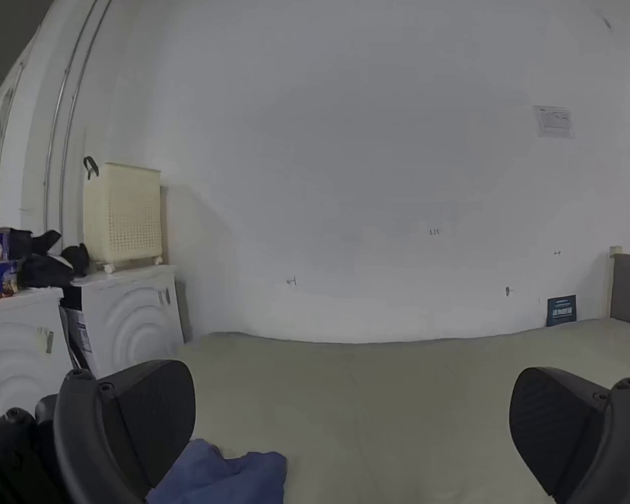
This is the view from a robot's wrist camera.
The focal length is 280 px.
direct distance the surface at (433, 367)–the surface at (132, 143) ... 2.06 meters.
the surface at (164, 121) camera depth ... 1.46 meters.
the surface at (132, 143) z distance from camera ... 1.54 meters.
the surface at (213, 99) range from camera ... 1.36 meters.
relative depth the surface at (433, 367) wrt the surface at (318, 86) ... -0.34 meters.
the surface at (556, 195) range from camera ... 0.94 meters.
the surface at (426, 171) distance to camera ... 1.11 meters.
